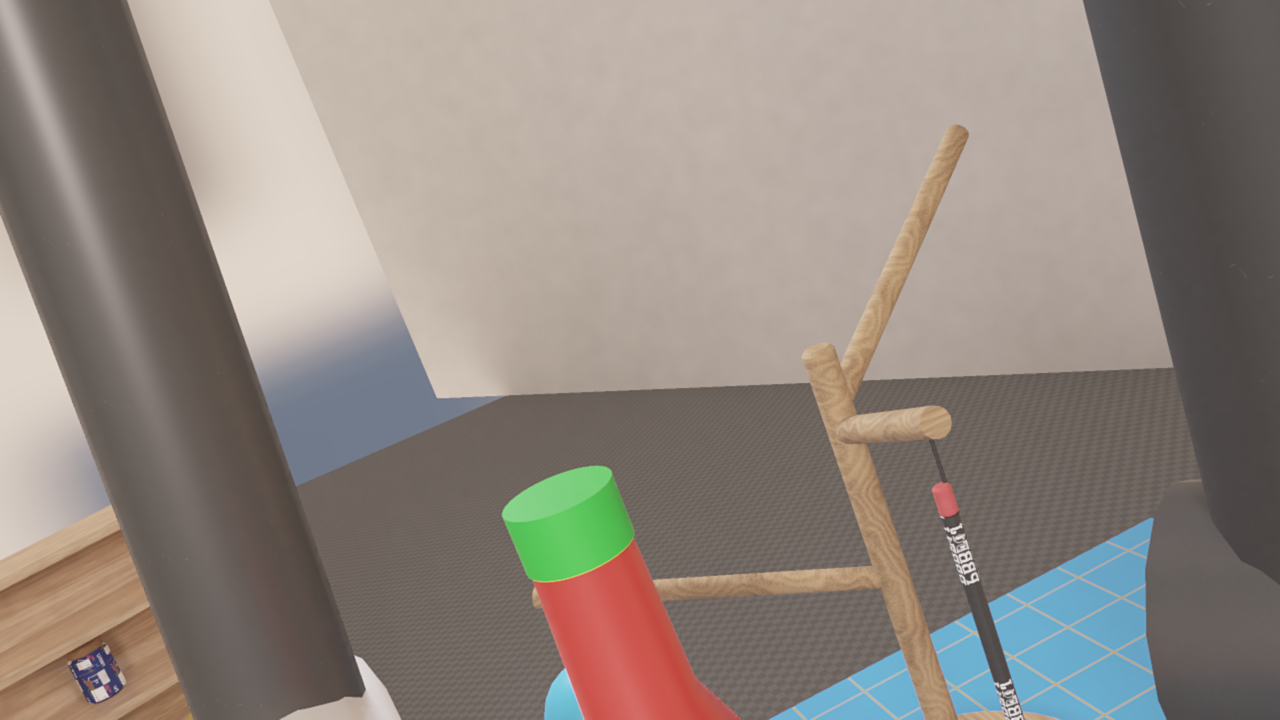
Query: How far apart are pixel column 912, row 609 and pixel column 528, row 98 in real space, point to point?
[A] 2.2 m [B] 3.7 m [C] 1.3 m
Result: B
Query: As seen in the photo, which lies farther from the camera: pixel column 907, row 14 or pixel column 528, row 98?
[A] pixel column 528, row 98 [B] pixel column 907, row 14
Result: A
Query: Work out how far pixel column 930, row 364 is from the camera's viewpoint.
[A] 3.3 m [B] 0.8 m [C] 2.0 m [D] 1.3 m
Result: A
